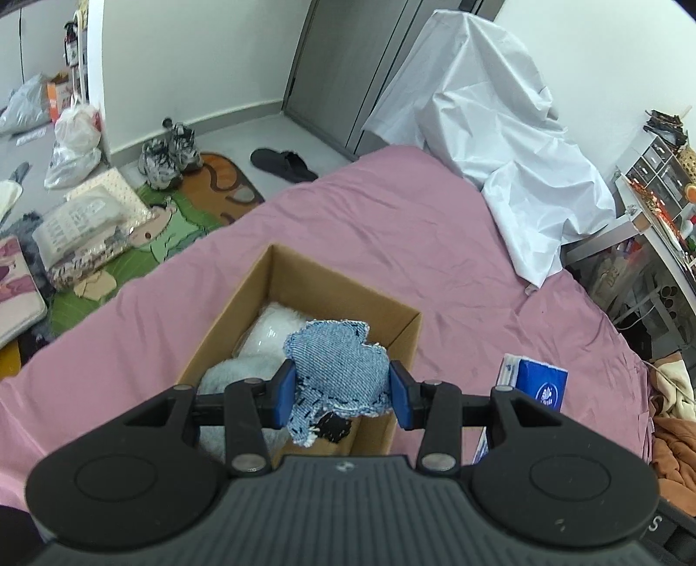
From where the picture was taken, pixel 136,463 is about five centimetres away.
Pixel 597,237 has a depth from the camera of fifty-nine centimetres.
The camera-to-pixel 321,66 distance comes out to one hundred twenty-one centimetres.
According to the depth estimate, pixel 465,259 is forty-nine centimetres from the camera.
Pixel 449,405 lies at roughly nine centimetres from the camera.
